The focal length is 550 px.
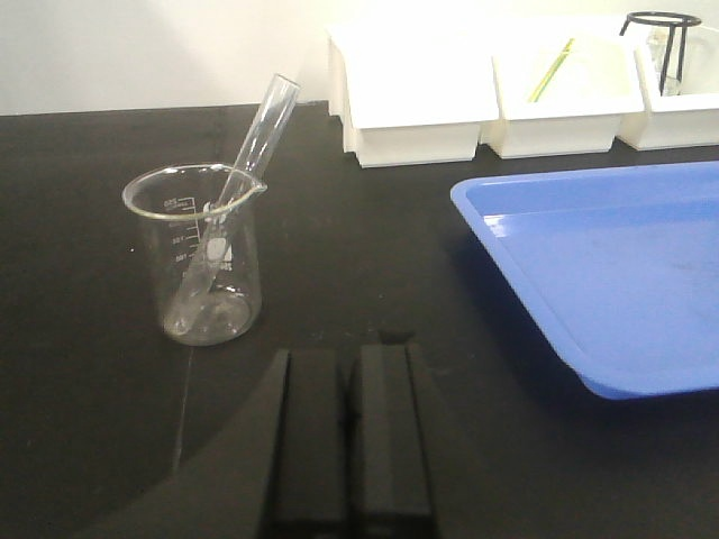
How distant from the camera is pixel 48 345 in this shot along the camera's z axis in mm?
360

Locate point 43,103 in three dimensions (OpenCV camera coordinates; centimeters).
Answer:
(-42.7, -19.9, 77.7)

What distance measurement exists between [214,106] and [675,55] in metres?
0.62

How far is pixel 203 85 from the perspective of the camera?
31.48 inches

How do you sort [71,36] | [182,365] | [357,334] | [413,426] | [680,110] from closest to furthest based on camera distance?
[413,426]
[182,365]
[357,334]
[680,110]
[71,36]

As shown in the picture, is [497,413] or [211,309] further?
[211,309]

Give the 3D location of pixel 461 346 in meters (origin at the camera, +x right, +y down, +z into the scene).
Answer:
(0.072, 0.065, 0.359)

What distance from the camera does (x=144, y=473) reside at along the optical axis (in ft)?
0.92

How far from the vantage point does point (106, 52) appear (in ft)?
2.48

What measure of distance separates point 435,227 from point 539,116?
0.626 feet

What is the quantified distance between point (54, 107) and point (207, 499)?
2.779ft

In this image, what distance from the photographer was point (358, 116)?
56.3 cm

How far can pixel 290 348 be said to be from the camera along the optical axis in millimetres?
359

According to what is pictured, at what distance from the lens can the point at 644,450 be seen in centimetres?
29.2

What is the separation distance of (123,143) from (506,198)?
460 millimetres

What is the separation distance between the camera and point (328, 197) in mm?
548

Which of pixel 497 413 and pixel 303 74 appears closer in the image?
pixel 497 413
